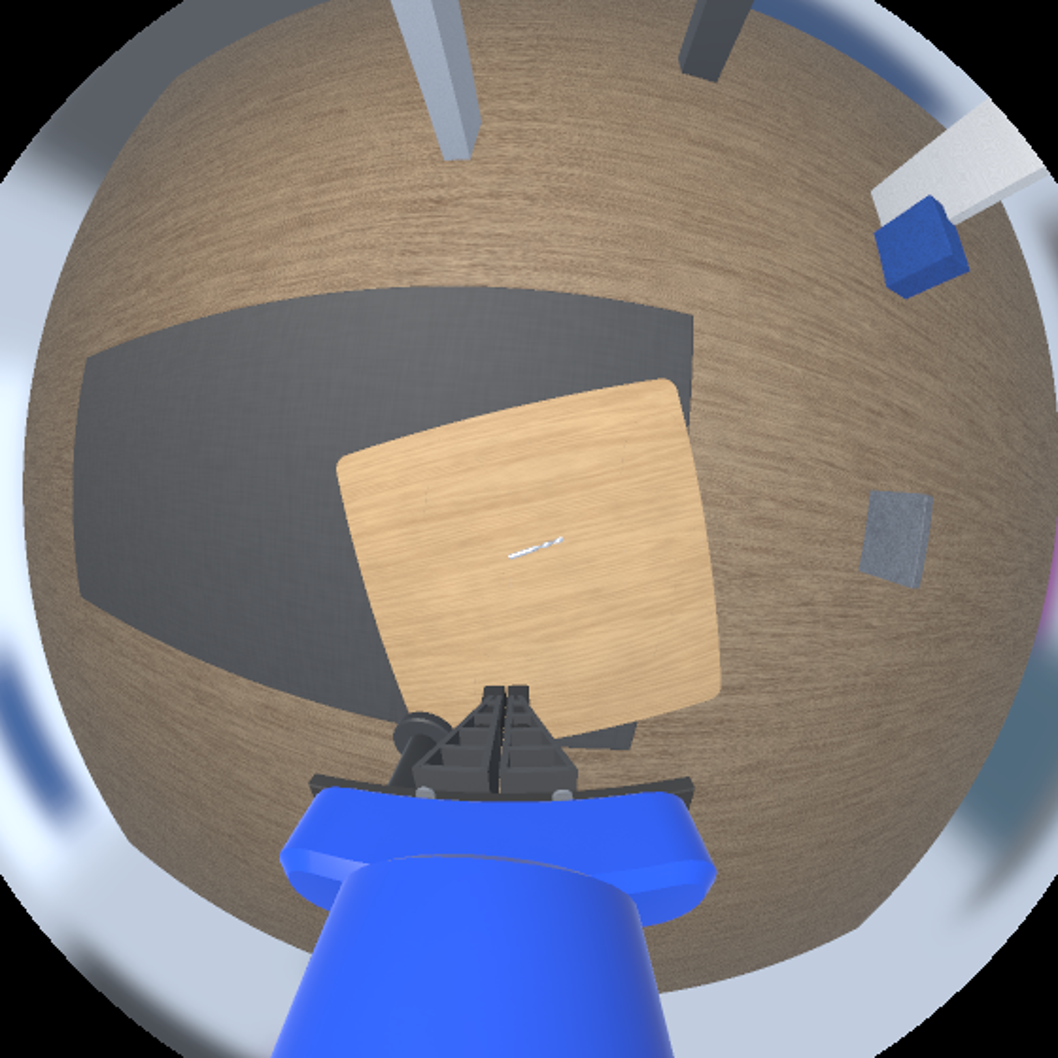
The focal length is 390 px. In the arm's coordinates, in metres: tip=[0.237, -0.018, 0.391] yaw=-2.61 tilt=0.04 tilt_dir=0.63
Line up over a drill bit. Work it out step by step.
Drill bit: pixel (535, 548)
Spot straight below the gripper: (528, 557)
Offset right in the image ≈ 0.008 m
Offset up in the image ≈ 0.010 m
Image right, in the arm's axes = (cos(yaw), sin(yaw)) = (cos(-2.61), sin(-2.61)) = (-0.862, -0.507)
Image up, in the arm's axes = (-sin(yaw), cos(yaw)) = (0.507, -0.862)
Move = offset right · image right + offset up · image up = 0.008 · (-0.862, -0.507) + 0.010 · (0.507, -0.862) = (-0.002, -0.013) m
Target = tip + move = (0.237, -0.018) + (-0.002, -0.013) = (0.235, -0.031) m
Length of the move = √((-0.002)² + (-0.013)²) = 0.013 m
Lined up to begin with (within 0.02 m)? 0.013 < 0.02, so yes
